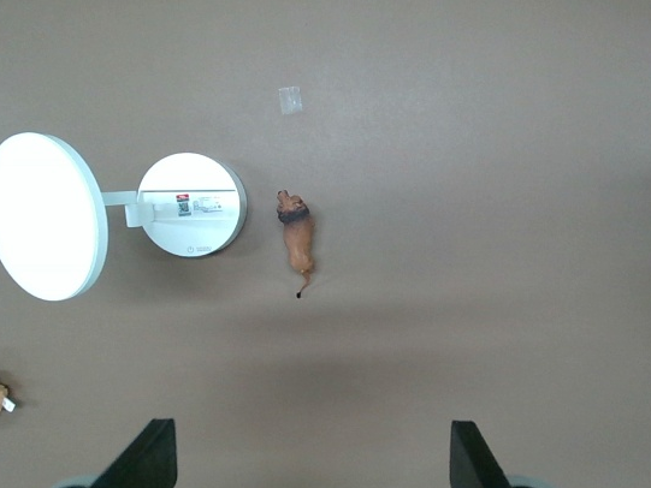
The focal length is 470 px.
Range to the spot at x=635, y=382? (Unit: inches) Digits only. 21.9
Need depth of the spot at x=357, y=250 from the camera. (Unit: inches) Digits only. 22.1
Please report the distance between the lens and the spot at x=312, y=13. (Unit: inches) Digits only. 21.2
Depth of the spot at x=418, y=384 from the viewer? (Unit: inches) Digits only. 22.5
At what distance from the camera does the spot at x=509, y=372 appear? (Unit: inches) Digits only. 22.2
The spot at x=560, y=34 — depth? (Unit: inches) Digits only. 20.7
